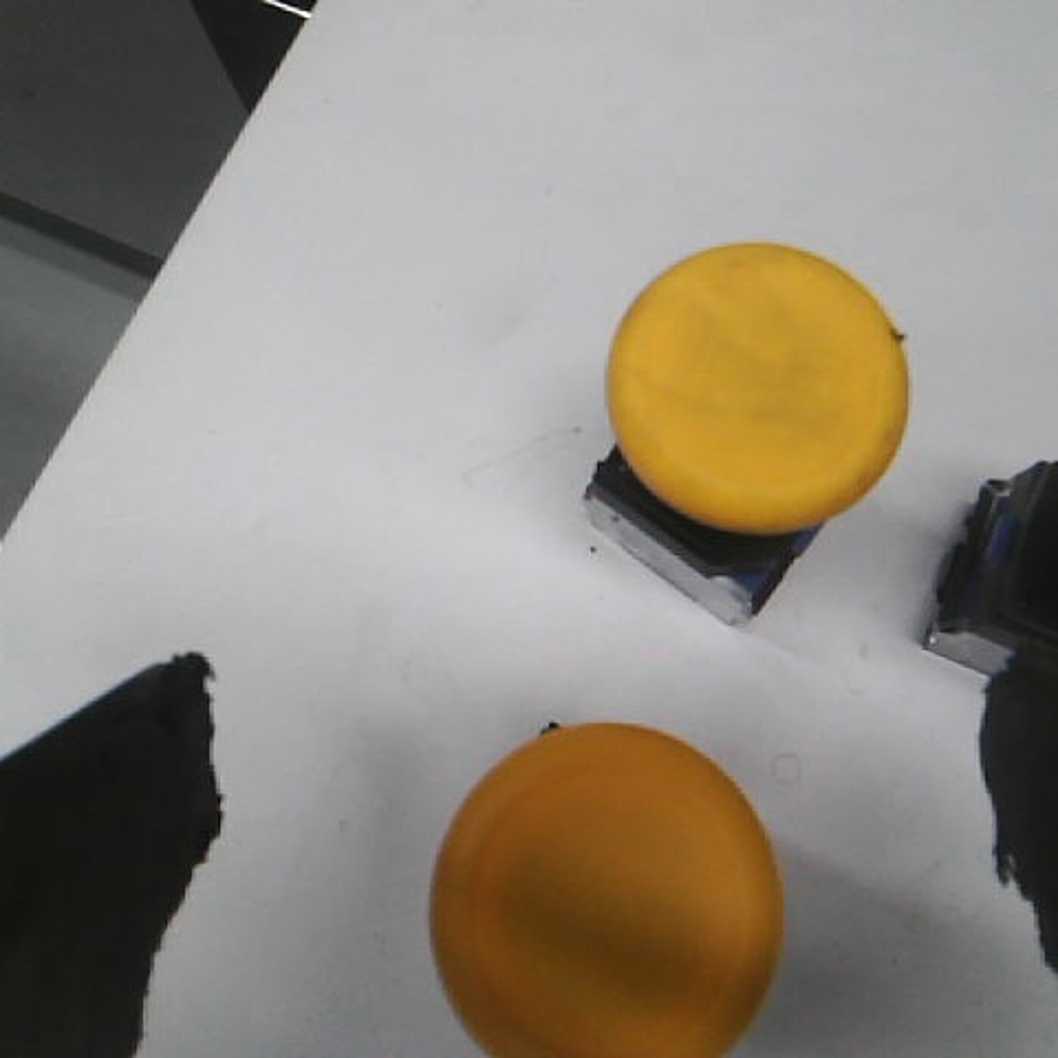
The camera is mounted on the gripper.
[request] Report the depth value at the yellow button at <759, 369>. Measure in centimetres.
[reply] 13.4 cm
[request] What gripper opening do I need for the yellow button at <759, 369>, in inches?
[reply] 1.5 in
